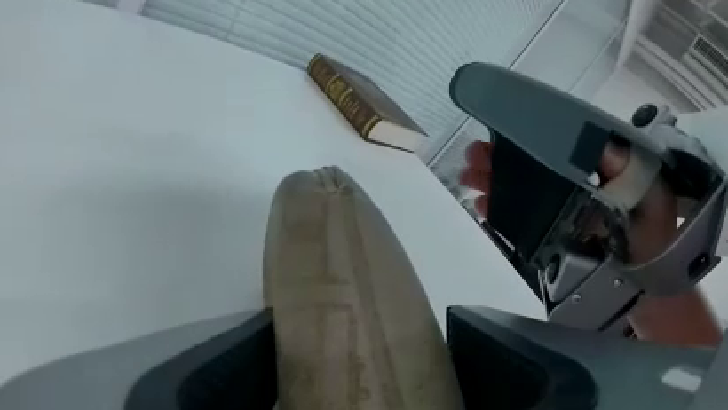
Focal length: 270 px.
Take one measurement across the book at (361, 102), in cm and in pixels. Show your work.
Actual span ≈ 25.7 cm
Opposite edges: (315, 55), (409, 150)
Apparent span = √((409 − 315)² + (150 − 55)²) = 134 px
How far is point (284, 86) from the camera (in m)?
0.395
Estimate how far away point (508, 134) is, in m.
0.116
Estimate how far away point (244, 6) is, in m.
0.374
